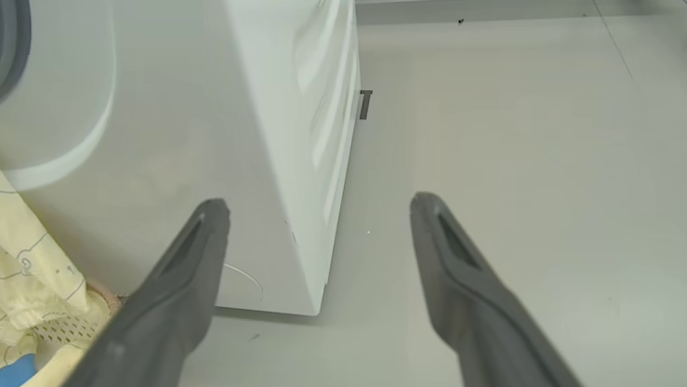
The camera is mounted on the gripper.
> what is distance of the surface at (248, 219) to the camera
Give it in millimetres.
That's 373 millimetres.
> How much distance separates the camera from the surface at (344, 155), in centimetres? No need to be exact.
I'd say 62 centimetres.
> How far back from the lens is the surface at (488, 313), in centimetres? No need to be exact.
8 centimetres or so.
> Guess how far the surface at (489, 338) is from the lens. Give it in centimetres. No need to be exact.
The surface at (489, 338) sits about 8 centimetres away.
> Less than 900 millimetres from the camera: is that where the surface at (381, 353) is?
yes
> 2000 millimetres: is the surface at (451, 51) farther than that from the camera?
no
